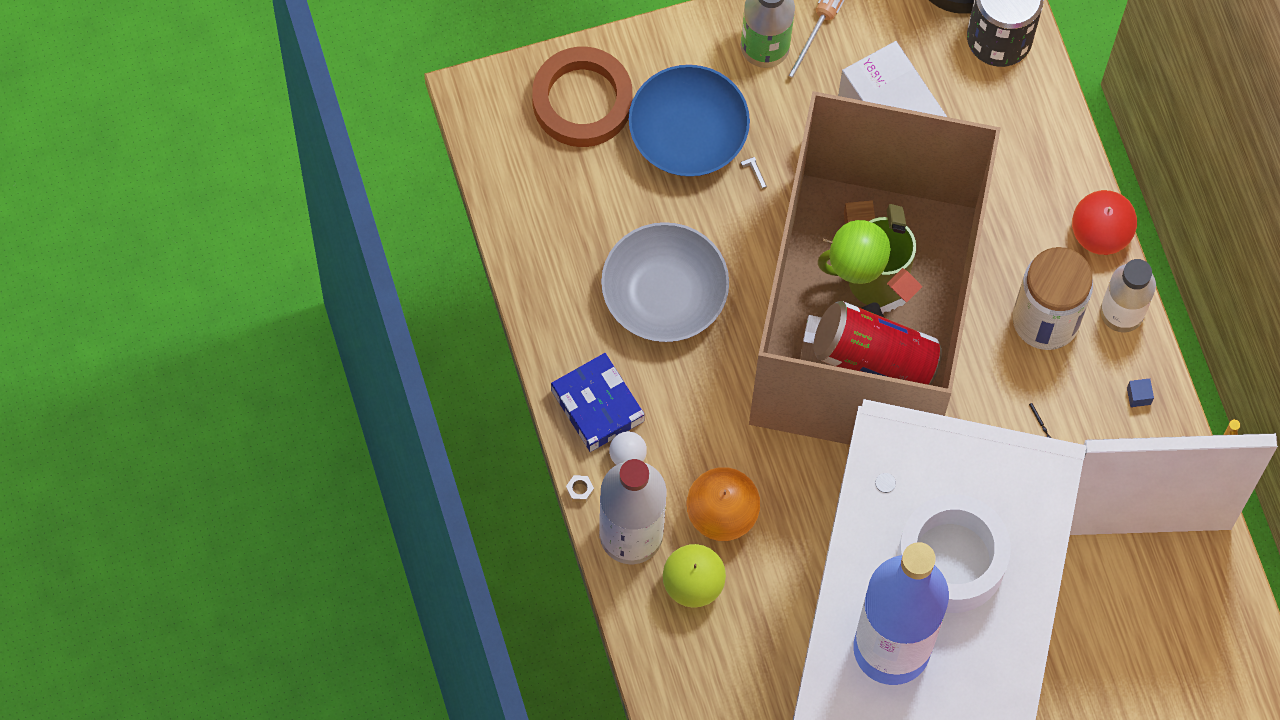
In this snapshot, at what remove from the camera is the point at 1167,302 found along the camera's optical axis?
4.832m

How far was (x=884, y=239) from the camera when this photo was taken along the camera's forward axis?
400.4 cm

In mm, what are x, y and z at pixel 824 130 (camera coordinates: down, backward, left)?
(-245, -4070, -197)

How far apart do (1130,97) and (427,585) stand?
1.183 metres

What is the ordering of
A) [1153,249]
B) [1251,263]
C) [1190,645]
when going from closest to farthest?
[1190,645] < [1251,263] < [1153,249]

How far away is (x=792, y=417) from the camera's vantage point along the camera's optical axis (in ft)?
13.279

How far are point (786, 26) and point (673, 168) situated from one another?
198 mm

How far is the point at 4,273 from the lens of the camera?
481.7cm

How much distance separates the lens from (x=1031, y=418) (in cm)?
410.6

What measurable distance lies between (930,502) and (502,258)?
66.1 cm

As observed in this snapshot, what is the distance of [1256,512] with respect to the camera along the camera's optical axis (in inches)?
186.59

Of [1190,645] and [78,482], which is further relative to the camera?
[78,482]

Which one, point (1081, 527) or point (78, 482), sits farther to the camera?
point (78, 482)

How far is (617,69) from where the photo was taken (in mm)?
4209

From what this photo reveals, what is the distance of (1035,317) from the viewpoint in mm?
4053

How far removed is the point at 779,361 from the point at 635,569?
11.90 inches

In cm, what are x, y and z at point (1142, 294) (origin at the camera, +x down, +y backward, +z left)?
(-7.0, -405.4, -53.4)
